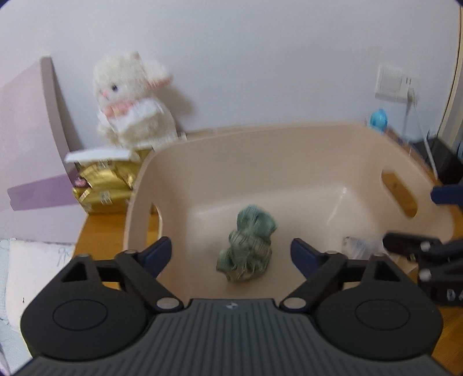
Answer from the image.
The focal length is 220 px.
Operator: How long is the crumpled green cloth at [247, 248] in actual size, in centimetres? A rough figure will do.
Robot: 9 centimetres
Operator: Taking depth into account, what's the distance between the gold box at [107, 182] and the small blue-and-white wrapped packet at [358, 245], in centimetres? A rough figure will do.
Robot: 37 centimetres
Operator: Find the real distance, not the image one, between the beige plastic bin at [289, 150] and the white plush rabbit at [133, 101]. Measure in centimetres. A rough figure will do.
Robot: 27 centimetres
